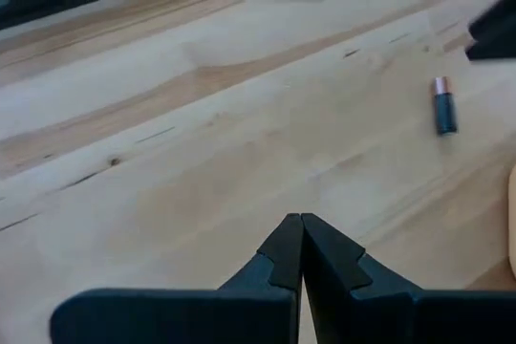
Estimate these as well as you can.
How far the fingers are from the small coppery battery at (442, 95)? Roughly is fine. Distance is 9 in.
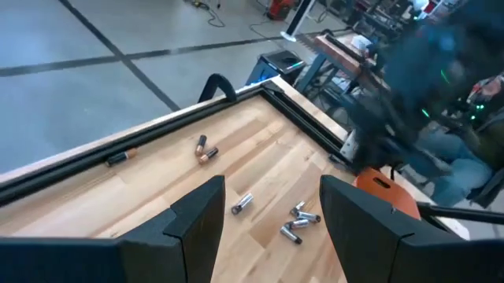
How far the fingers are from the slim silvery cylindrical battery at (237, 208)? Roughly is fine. Distance is 14 in.
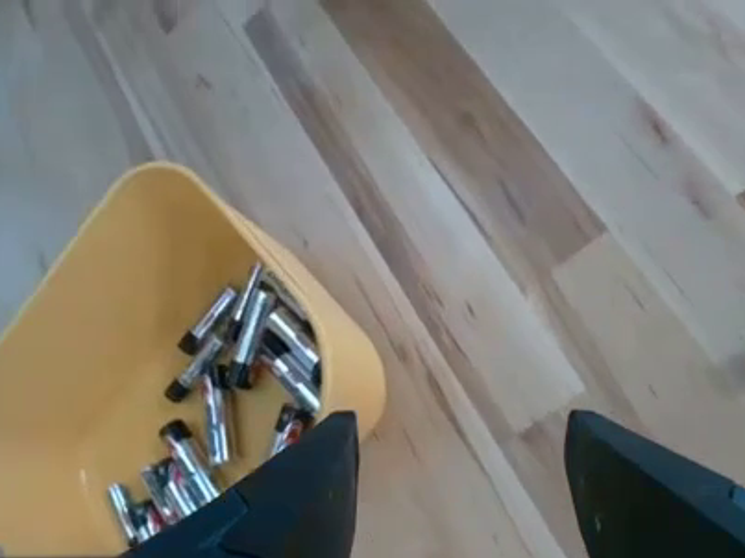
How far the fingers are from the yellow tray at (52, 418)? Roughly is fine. Distance is 11 in.
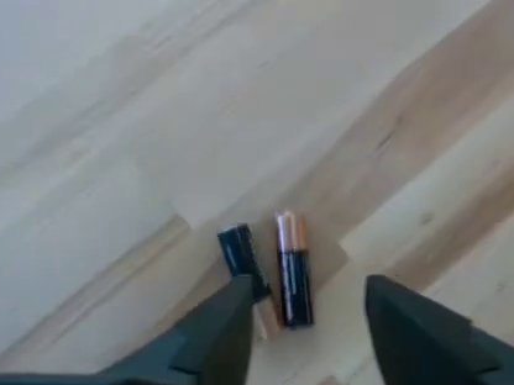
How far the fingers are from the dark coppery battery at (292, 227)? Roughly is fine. Distance is 3 in.
